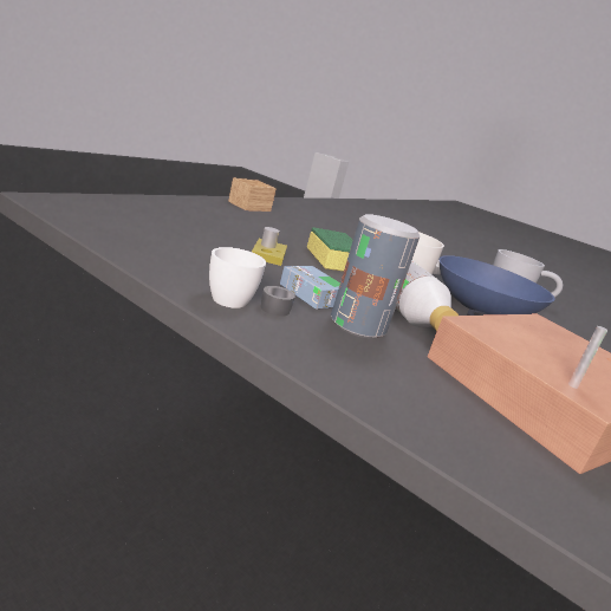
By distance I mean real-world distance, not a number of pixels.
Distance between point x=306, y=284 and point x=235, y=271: 112 mm
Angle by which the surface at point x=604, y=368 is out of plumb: 90°
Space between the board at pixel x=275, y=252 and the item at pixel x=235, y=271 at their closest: 134 mm
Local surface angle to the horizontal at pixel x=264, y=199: 90°
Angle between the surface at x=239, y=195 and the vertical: 0°
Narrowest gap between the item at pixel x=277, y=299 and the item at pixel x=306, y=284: 35 mm
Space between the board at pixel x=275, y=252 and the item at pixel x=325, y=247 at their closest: 48 mm
